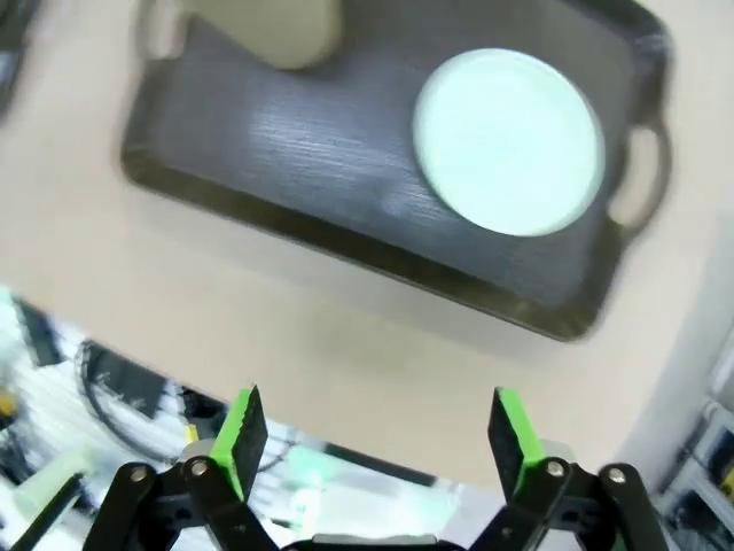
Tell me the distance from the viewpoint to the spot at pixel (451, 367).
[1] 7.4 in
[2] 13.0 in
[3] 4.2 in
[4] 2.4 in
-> 2
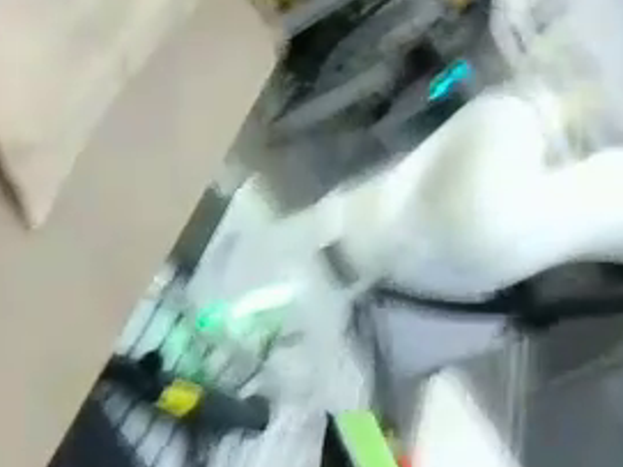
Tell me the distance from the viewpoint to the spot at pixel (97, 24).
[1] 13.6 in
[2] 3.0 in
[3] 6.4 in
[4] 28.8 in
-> 4
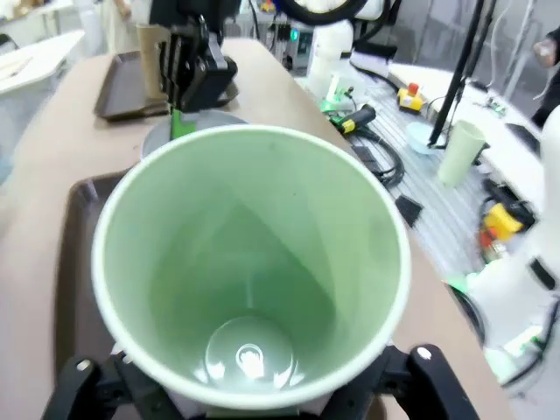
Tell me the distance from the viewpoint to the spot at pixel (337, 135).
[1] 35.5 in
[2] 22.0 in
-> 2
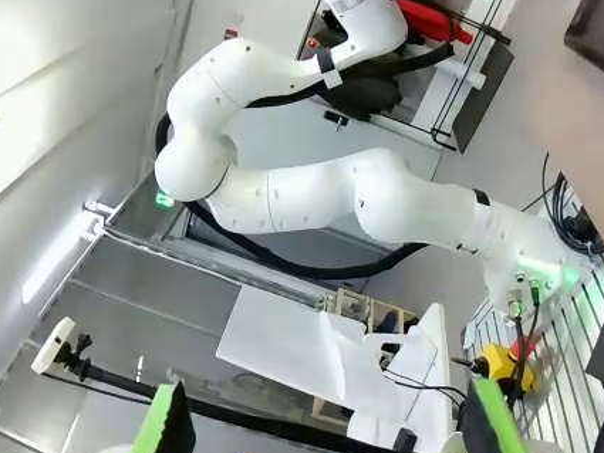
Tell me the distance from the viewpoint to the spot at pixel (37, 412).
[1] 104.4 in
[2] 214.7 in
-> 1
